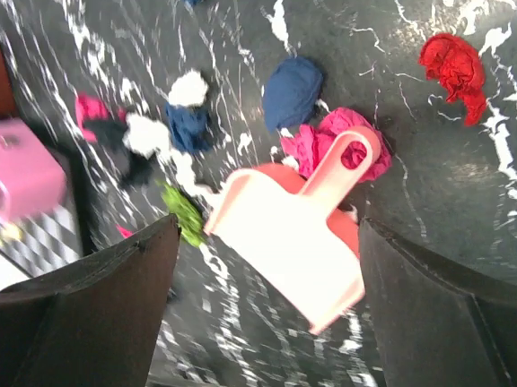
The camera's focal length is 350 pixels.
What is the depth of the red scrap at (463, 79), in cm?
19.7
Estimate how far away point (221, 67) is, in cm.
29.4
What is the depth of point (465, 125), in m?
0.214
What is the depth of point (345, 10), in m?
0.228
